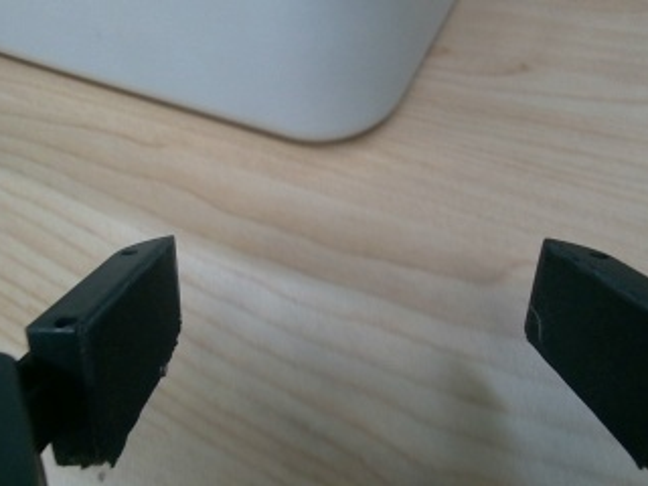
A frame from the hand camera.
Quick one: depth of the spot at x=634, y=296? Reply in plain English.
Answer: Roughly 7.1cm.
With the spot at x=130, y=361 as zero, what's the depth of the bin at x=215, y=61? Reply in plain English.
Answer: The bin at x=215, y=61 is farther by 6.9cm.
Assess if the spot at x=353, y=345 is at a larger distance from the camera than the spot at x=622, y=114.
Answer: No.
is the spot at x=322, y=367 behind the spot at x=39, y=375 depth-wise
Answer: Yes.
